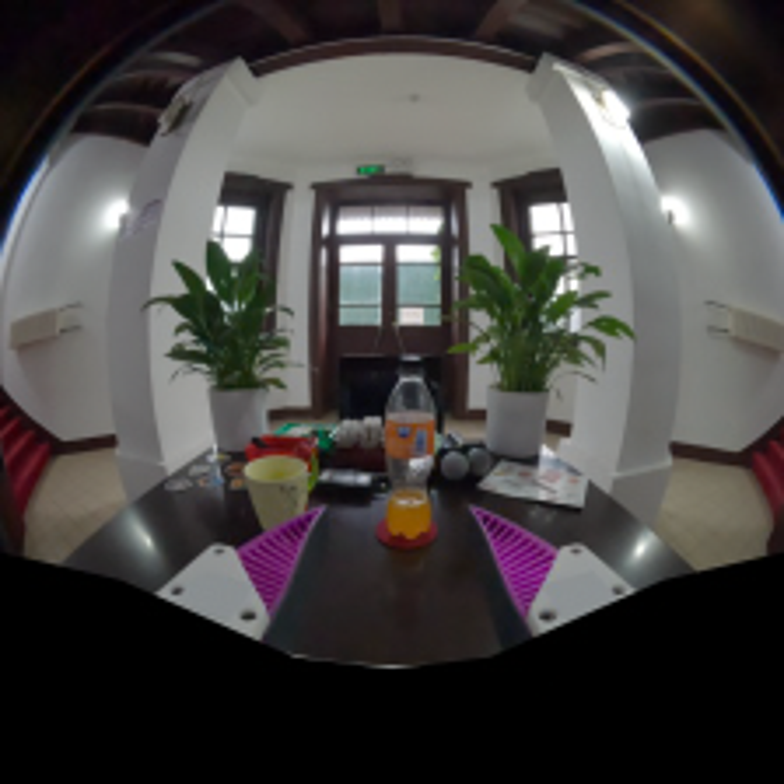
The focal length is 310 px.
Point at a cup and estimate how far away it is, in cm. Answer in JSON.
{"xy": [274, 484], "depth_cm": 36.1}
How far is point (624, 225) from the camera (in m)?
0.83
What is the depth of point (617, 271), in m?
0.96
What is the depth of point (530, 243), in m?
3.10
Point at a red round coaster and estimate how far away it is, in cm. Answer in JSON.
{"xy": [397, 544], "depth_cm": 37.3}
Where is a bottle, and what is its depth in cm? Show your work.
Pixel: (411, 428)
Opposite edges: (386, 448), (432, 448)
Size in the image = 432 − 386 = 46 px
True size ≈ 5.5 cm
Distance from the camera = focal length × true size / size in the image = 310 × 5.5 / 46 = 37.1 cm
